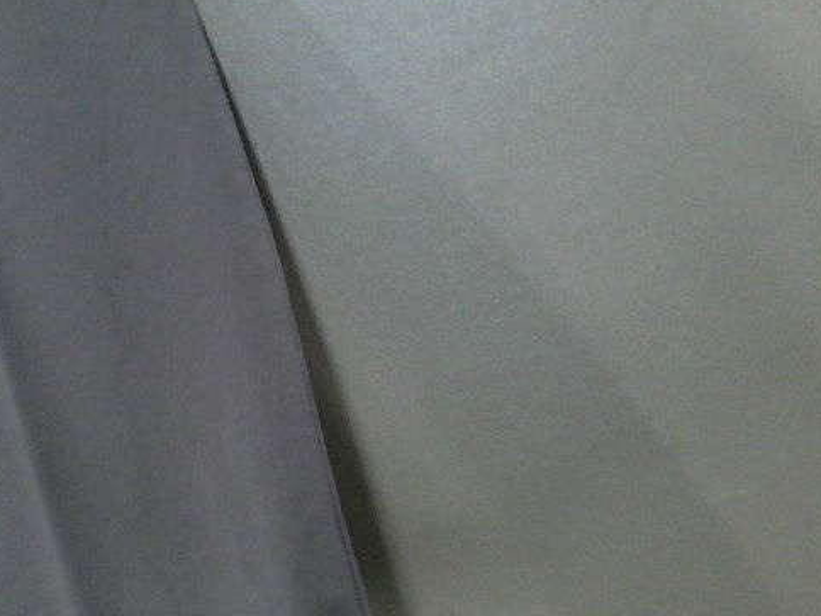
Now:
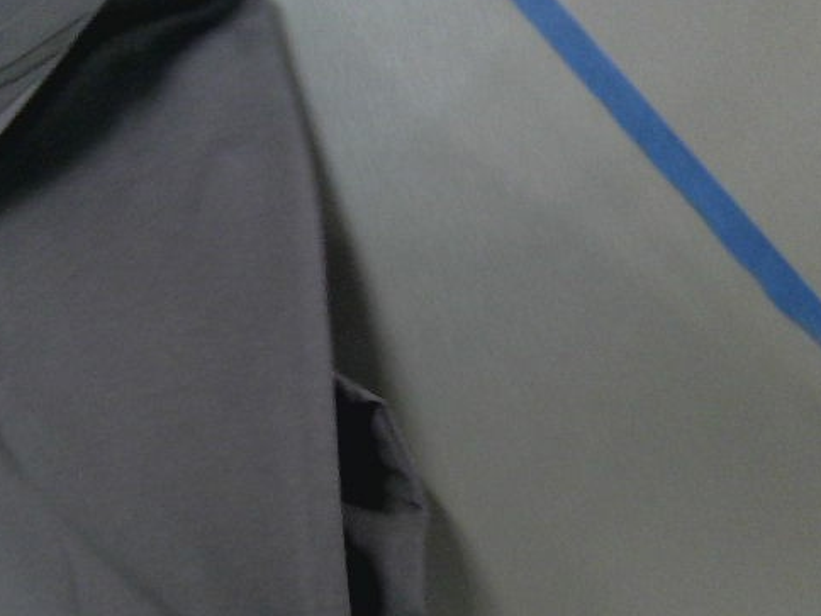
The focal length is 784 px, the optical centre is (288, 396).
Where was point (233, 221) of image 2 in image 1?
out of view
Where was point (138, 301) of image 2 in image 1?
out of view
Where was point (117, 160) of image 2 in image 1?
out of view
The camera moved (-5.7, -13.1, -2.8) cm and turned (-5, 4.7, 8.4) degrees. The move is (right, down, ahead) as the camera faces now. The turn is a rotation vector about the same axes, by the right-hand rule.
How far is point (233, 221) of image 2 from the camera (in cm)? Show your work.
Same point in image 1: out of view, so can't triangulate
Depth ≈ 24.5 cm
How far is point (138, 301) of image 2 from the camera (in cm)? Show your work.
Same point in image 1: out of view, so can't triangulate
Depth ≈ 25.0 cm
